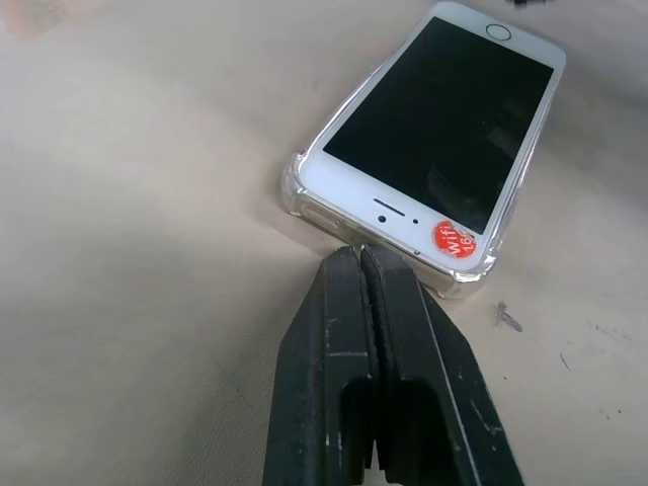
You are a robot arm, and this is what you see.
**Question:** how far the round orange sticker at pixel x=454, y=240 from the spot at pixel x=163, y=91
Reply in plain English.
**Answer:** The segment joining the round orange sticker at pixel x=454, y=240 and the spot at pixel x=163, y=91 has a length of 100 millimetres.

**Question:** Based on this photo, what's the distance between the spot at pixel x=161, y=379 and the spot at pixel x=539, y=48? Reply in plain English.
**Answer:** The 3D distance between the spot at pixel x=161, y=379 and the spot at pixel x=539, y=48 comes to 176 millimetres.

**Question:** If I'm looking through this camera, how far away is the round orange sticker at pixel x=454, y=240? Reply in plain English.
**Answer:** In camera coordinates, the round orange sticker at pixel x=454, y=240 has a depth of 106 millimetres.

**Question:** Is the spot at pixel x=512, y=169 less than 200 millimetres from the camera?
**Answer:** yes

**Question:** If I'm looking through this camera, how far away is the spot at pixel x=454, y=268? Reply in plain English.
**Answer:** The range from the camera to the spot at pixel x=454, y=268 is 101 millimetres.

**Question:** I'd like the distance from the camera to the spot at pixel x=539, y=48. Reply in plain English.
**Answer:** The spot at pixel x=539, y=48 appears at a camera distance of 156 millimetres.

